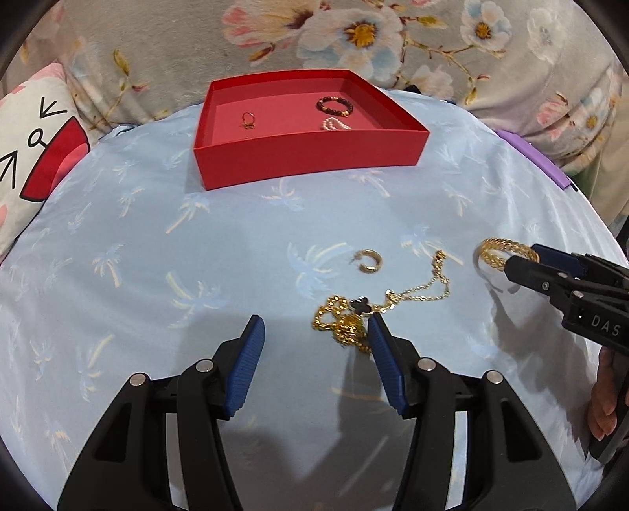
If I'm looking through this camera, how far away is the spot at pixel x=395, y=69?

39.9 centimeters.

What depth would a depth sensor at the camera report for the spot at pixel x=197, y=347?

11.6 centimeters.

Between the spot at pixel x=415, y=272 and the spot at pixel x=476, y=158, what's closest to the camera?

The spot at pixel x=415, y=272.

Looking from the camera, how much further away is the spot at pixel x=299, y=66 than the spot at pixel x=309, y=168?

15.3 centimeters.

Find the distance between the spot at pixel x=323, y=252 and the camera.

16.5 centimeters.

Estimate the distance that separates the spot at pixel x=395, y=69 and the spot at pixel x=299, y=66.

21.4 centimeters.

I need the actual distance from the spot at pixel x=197, y=347 to the spot at pixel x=415, y=272, not the on-screen one.

14.5 centimeters.

